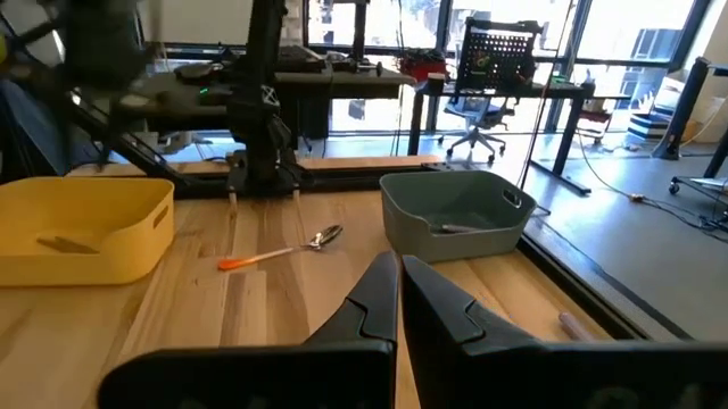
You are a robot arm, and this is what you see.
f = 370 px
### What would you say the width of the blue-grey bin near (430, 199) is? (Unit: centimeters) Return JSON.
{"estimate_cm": 21.1}

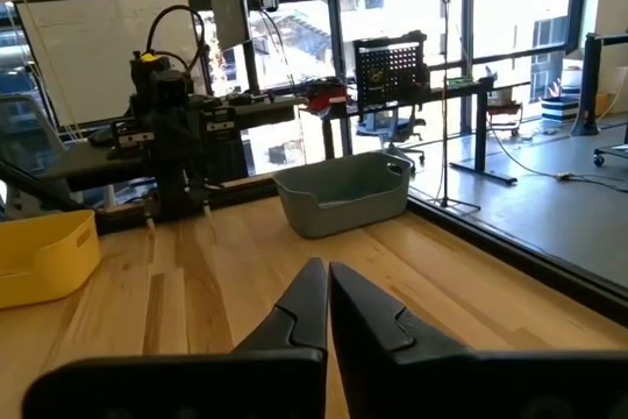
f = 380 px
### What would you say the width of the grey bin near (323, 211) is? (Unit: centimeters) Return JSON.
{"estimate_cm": 19.6}

